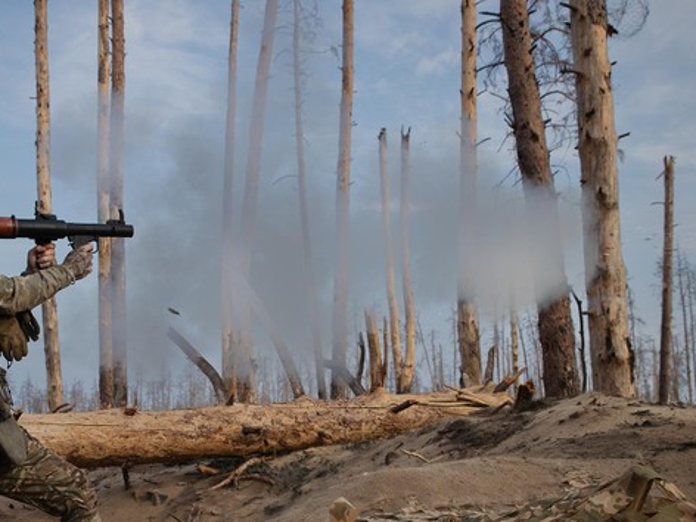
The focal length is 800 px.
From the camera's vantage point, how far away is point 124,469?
6871 millimetres

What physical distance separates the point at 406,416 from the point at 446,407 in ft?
1.83

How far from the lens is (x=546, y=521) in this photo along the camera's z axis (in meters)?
2.38

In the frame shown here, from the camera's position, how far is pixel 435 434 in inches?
267

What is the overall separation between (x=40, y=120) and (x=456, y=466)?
11007 millimetres

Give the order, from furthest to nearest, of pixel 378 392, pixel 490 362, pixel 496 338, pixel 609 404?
pixel 496 338 → pixel 490 362 → pixel 378 392 → pixel 609 404

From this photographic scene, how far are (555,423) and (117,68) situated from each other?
11.7m

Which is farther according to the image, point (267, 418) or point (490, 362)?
point (490, 362)

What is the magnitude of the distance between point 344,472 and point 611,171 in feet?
12.4

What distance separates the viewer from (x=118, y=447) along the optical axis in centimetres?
641

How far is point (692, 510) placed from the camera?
2.38m

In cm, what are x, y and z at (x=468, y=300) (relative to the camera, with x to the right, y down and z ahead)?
(208, 72, 1466)

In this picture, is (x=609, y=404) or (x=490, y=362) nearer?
(x=609, y=404)

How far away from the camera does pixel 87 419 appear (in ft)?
21.0

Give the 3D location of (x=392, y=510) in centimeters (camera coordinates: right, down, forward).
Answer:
(21, 119, 378)

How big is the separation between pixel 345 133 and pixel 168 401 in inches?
1550

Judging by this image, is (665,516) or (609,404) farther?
(609,404)

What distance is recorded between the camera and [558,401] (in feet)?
21.6

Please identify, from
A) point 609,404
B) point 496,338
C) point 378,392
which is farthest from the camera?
point 496,338

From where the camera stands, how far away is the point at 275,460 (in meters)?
7.03

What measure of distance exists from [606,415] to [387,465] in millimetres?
1579

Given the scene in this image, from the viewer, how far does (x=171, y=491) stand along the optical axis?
6.86 meters

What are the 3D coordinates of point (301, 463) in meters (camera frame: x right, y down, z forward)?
(-0.40, 1.76, 6.83)
